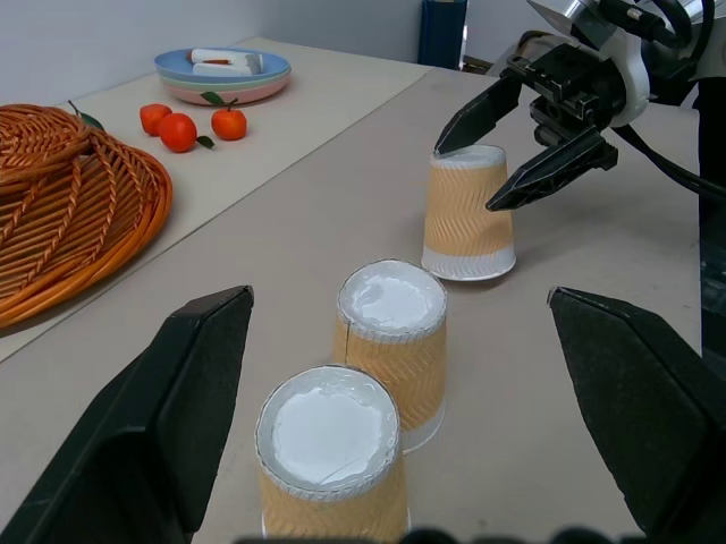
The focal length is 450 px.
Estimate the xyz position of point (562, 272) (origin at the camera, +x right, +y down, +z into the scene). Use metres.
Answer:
(0.154, 0.002, 0.343)

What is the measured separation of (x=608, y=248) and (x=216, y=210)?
34.2cm

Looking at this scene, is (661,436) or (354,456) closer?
(661,436)

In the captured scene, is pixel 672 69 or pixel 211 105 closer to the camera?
pixel 672 69

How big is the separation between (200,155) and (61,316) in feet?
0.819

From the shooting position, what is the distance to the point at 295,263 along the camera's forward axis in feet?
1.161

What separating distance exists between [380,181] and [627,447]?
40.0cm

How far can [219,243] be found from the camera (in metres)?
0.372

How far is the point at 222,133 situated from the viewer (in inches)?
20.36

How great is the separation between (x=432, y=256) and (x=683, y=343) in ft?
0.860

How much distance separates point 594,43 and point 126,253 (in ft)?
1.140

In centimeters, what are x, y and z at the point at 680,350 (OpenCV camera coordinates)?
(5.0, 1.3, 6.9)

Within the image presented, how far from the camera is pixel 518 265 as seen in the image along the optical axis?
350 millimetres

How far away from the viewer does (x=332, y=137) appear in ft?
1.762

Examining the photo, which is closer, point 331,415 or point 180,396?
point 180,396

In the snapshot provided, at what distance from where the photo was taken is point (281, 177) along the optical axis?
0.459m

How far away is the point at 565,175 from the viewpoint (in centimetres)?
27.0

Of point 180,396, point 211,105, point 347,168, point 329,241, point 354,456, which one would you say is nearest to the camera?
point 180,396

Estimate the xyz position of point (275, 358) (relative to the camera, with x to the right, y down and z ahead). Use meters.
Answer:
(-0.054, 0.056, 0.282)

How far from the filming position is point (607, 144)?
269 millimetres

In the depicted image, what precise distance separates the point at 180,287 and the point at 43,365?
0.097 m

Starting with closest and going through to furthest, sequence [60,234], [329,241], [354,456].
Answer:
[354,456] → [60,234] → [329,241]

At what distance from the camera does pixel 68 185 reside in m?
0.324
